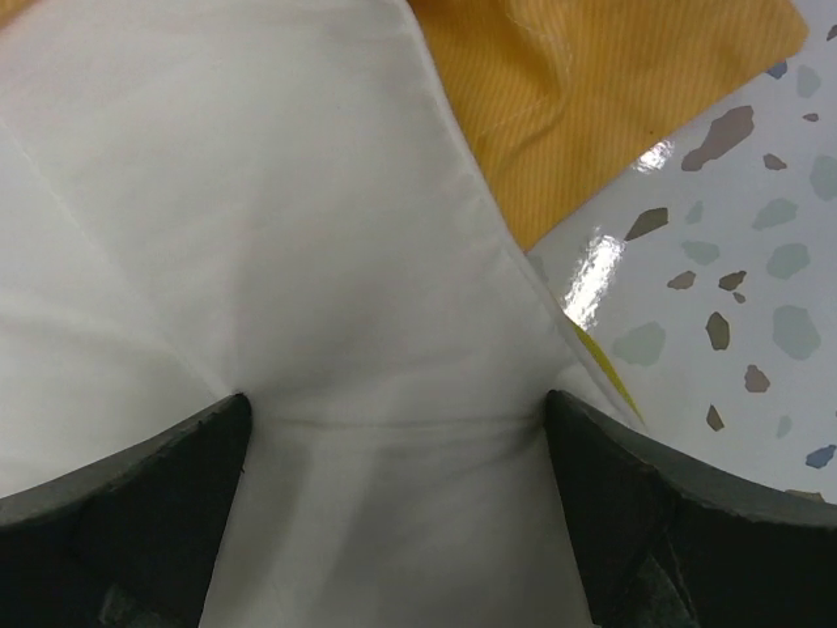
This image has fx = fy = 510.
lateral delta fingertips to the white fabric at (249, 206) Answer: Left: 4.4 cm.
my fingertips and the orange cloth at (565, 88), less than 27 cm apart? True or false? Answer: True.
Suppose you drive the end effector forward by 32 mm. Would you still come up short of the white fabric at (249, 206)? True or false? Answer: True.
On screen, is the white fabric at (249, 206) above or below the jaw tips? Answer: Above.
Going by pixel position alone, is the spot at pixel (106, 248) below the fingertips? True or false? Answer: False.
